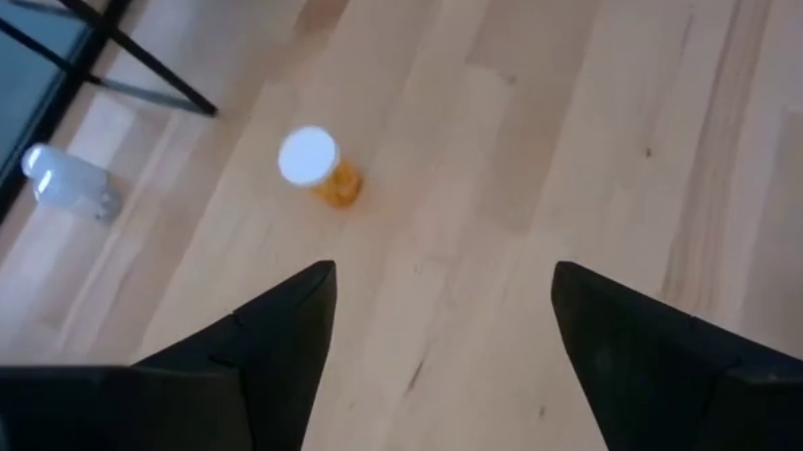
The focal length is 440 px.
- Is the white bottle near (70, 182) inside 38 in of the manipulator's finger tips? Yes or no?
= yes
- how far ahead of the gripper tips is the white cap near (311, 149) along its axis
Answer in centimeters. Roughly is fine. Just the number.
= 22
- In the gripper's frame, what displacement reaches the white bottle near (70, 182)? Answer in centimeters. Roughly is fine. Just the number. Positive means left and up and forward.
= (32, -5, 28)
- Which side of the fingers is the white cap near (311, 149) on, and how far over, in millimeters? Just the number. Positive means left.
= 78
